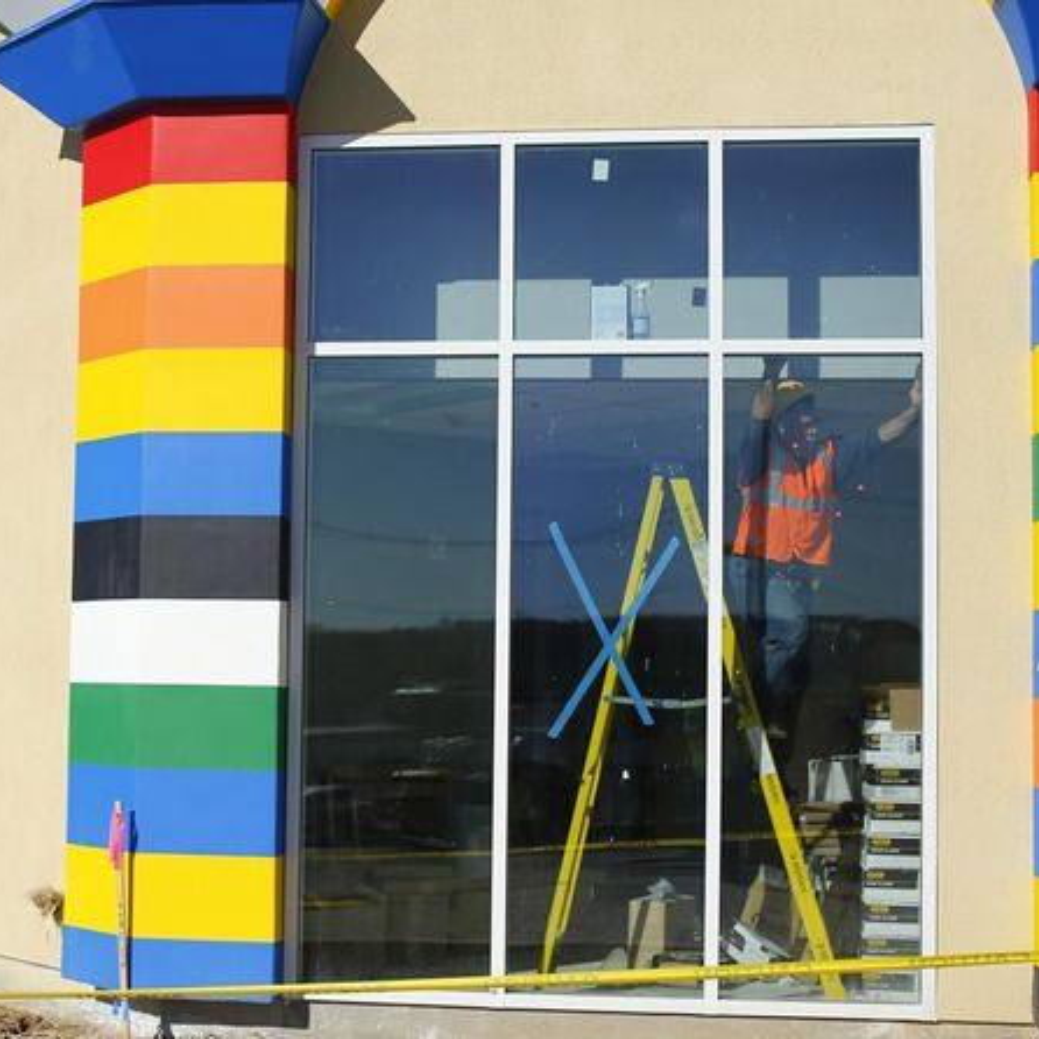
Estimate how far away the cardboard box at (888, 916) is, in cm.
779.7
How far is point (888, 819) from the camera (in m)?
7.828
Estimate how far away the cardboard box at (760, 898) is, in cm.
784.8
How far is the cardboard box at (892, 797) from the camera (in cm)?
784.8
